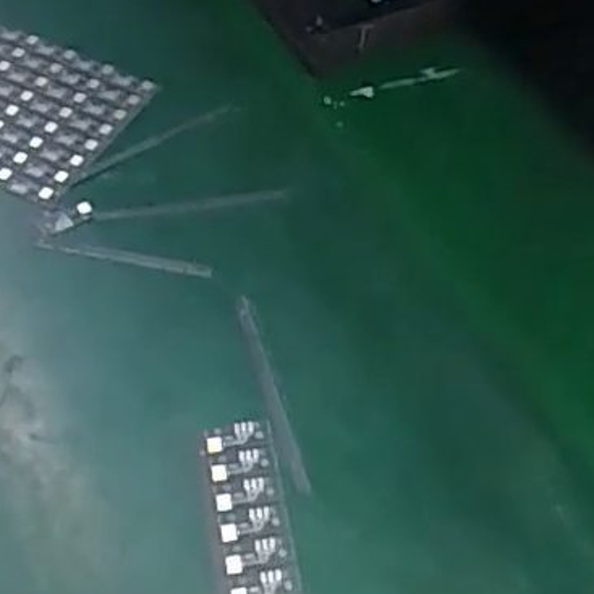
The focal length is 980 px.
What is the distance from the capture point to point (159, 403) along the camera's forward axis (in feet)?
1.342

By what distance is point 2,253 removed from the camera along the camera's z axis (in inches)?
17.58

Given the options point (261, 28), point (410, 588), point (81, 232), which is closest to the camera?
point (410, 588)

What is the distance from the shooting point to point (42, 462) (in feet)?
1.288

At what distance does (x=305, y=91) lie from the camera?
507 millimetres

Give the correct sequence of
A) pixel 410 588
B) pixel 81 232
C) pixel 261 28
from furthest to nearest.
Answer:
pixel 261 28, pixel 81 232, pixel 410 588

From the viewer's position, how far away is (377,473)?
40.2 cm

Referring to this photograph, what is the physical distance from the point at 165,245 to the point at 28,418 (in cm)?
10.1

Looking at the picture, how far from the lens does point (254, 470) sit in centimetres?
38.4

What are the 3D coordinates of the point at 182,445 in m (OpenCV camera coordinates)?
(-0.046, 0.059, 0.394)

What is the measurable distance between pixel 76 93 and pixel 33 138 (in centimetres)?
3.7

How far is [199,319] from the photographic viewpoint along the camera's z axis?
431 millimetres

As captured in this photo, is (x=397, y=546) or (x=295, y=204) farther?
(x=295, y=204)

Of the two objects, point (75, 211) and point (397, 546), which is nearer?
point (397, 546)

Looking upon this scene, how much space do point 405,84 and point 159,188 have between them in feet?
0.486

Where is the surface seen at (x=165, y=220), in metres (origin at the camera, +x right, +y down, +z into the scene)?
(-0.062, -0.036, 0.462)

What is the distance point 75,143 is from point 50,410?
143 mm

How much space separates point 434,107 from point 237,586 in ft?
0.916

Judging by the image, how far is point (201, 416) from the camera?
0.401 m

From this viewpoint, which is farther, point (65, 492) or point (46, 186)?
point (46, 186)

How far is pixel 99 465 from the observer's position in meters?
0.393

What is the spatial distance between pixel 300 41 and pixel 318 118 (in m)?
0.047

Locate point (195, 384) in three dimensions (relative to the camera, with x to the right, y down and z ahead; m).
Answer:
(-0.043, 0.036, 0.413)
